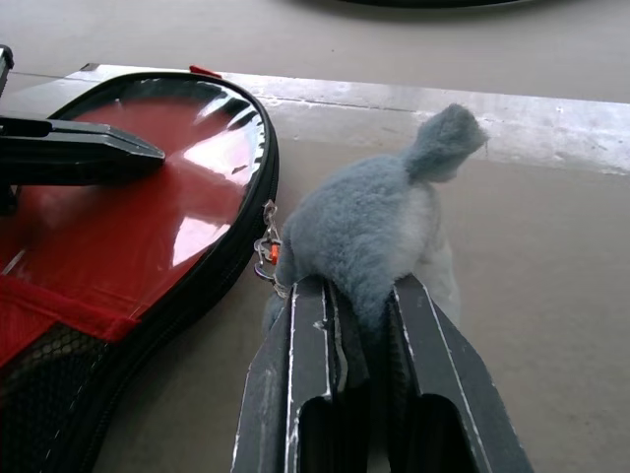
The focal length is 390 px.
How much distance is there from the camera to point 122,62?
0.930ft

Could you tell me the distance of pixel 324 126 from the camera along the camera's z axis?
0.215m

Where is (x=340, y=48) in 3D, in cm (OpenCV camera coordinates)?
(2.0, -12.6, 26.0)

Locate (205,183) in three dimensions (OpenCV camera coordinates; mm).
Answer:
(-51, -26, 190)

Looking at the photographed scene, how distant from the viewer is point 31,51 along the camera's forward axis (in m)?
0.306

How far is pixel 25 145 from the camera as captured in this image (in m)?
0.176

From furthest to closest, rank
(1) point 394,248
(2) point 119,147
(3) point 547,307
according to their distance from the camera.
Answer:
(2) point 119,147, (3) point 547,307, (1) point 394,248

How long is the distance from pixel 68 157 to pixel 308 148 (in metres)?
0.117

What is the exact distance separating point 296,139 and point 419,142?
4.89 inches

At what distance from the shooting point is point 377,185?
89mm

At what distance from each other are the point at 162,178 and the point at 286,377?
16.5 centimetres

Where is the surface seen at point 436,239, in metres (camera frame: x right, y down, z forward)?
(0.031, 0.001, 0.095)

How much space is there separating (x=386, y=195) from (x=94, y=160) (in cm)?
16.2

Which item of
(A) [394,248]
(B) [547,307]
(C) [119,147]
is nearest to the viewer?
(A) [394,248]

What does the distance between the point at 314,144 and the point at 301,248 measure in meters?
0.126

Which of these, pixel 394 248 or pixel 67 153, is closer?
pixel 394 248

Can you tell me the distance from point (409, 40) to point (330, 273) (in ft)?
0.762

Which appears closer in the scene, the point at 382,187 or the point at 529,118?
the point at 382,187

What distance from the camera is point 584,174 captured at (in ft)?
0.597

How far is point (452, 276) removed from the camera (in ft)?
0.348

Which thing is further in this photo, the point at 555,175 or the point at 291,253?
the point at 555,175

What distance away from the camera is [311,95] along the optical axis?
0.233m

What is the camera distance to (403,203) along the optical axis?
3.42 inches
